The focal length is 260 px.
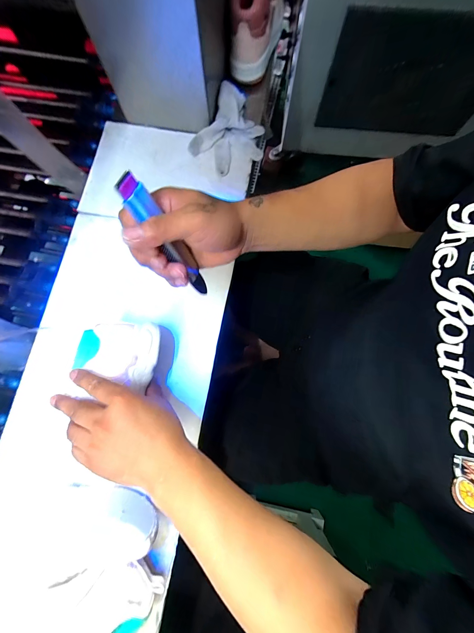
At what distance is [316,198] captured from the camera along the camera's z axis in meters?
0.304

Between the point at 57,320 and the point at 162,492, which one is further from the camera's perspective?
the point at 57,320

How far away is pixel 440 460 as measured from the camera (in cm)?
22.1

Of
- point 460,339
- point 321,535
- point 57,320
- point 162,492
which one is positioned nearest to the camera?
point 460,339

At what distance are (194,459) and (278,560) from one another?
11.1cm

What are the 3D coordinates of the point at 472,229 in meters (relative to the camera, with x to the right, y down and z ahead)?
(0.201, -0.075, 0.221)

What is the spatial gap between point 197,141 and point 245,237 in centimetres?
33.2

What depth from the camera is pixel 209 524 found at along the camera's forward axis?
0.238 meters

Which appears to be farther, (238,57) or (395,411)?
(238,57)

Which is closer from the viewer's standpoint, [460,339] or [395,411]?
[460,339]

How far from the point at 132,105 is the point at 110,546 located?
0.685m

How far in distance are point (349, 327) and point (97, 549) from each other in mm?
468

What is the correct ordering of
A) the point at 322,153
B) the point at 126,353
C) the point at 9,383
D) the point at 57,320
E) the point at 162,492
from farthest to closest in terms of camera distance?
the point at 322,153 → the point at 9,383 → the point at 57,320 → the point at 126,353 → the point at 162,492

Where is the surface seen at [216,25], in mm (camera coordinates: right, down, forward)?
(-36, -496, 442)

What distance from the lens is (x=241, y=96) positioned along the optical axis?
19.81 inches

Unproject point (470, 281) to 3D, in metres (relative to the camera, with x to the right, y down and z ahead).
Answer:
(0.181, -0.027, 0.201)

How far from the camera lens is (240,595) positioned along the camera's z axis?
223 mm

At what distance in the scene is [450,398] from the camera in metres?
0.220

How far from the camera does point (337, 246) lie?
13.65 inches

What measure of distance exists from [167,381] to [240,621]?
0.268m

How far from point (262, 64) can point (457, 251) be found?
1.744ft

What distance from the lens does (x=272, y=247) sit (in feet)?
1.048

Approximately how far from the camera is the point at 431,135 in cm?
106.1
